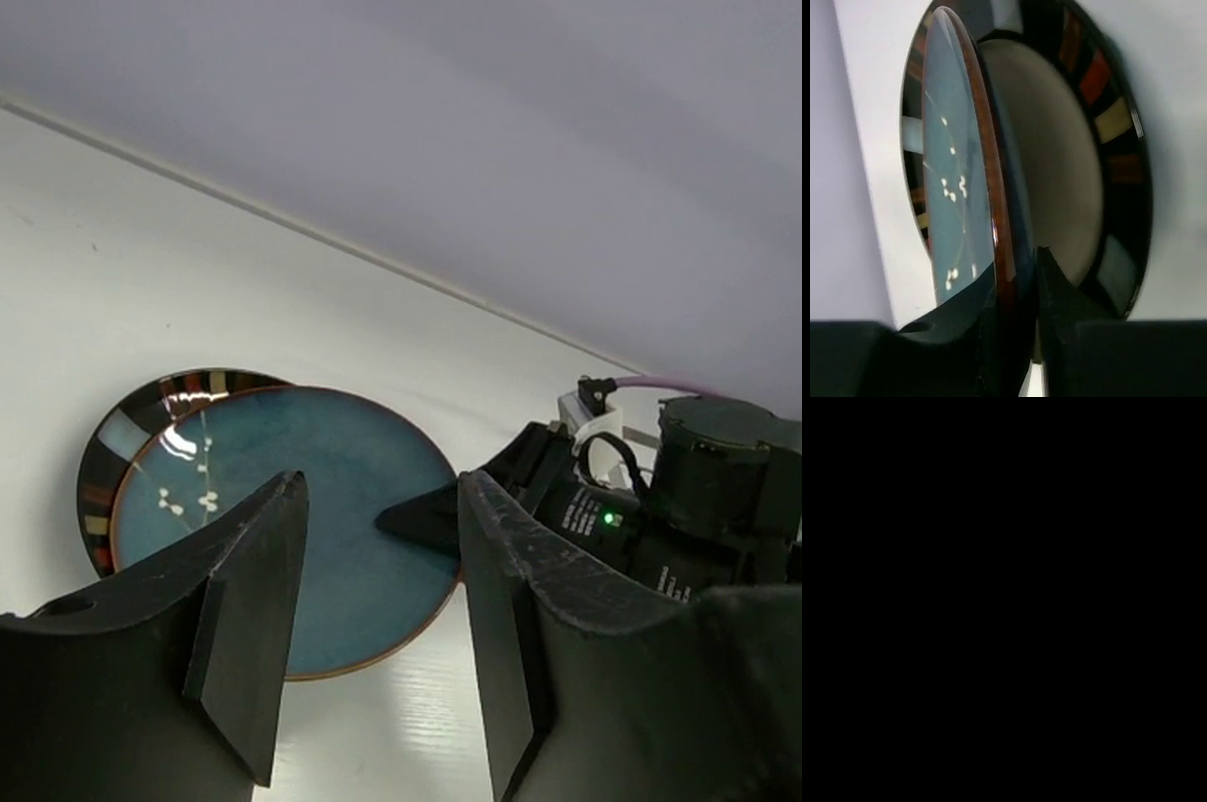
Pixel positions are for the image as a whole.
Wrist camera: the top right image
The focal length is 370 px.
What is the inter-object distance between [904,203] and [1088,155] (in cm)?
29.7

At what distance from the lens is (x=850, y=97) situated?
19.34 inches

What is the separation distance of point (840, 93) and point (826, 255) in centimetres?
21.3

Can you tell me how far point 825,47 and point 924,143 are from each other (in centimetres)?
31.6

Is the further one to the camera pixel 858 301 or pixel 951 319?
pixel 858 301

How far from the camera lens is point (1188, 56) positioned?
0.137 meters

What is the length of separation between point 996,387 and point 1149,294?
0.109 metres

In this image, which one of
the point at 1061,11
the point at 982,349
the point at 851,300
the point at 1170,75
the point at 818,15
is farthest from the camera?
the point at 851,300

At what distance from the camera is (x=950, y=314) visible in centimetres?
8.3

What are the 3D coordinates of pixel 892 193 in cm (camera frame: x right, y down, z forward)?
(-13.6, -0.6, 44.8)

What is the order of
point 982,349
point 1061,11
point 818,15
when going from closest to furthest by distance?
point 982,349, point 1061,11, point 818,15

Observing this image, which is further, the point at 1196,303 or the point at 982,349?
the point at 1196,303

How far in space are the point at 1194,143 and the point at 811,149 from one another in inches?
18.25

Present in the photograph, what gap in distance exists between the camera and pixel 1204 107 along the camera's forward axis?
135 mm

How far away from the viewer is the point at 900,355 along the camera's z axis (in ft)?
0.134

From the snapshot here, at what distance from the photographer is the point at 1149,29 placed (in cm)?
14.8

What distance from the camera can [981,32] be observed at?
0.693 ft

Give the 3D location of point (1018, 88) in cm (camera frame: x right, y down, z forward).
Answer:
(0.5, -5.8, 19.5)

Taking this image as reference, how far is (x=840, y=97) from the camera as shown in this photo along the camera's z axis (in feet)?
1.590

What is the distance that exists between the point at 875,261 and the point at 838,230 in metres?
0.071

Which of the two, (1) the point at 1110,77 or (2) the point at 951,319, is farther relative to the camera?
(1) the point at 1110,77

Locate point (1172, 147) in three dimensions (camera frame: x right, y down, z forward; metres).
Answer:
(0.069, -0.021, 0.149)

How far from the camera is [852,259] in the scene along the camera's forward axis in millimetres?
531
